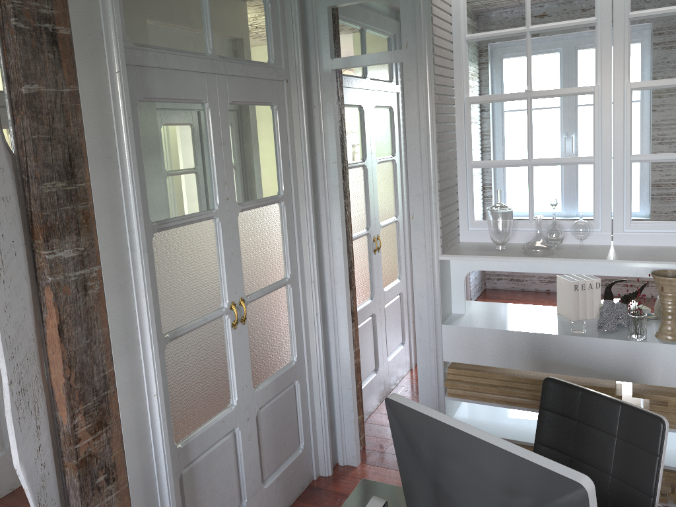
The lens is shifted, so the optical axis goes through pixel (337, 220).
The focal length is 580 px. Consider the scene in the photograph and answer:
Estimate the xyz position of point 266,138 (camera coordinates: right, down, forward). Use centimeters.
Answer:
(-33, -38, 272)

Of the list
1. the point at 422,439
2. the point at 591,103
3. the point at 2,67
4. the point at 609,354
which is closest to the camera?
the point at 422,439

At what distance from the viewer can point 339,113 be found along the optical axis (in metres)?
3.11

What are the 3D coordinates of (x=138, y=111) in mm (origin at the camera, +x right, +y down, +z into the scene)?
(-688, -378, 2014)

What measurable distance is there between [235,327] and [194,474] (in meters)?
0.59

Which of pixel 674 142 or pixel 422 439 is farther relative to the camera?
pixel 674 142

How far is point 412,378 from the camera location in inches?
170

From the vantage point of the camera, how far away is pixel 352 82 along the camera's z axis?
3.50 metres

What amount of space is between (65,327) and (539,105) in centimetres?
229

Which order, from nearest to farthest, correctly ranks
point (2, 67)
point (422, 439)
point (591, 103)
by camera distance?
point (422, 439), point (2, 67), point (591, 103)

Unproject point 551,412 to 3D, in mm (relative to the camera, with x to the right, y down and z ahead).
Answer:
(740, 665, 2025)

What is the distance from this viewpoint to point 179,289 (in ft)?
7.24

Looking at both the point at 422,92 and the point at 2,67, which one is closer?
the point at 2,67

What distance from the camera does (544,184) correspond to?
2.89 meters

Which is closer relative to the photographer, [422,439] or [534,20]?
[422,439]

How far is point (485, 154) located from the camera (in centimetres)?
300

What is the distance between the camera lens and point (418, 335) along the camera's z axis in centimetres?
293

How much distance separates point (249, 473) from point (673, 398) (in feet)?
6.06

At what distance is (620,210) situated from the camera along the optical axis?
273 centimetres

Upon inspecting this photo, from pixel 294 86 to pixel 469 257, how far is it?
117 cm

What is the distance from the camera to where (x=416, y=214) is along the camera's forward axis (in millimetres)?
2832

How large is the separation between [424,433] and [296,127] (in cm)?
193

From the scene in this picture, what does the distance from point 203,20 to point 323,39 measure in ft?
2.46
